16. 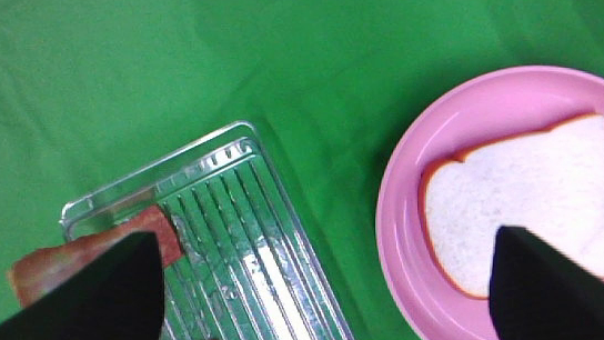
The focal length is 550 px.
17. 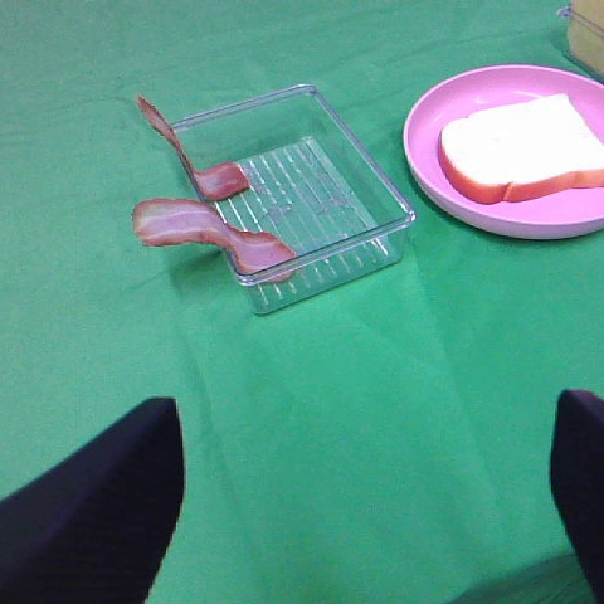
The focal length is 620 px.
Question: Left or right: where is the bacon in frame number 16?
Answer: left

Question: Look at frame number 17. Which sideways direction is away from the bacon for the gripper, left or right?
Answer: right

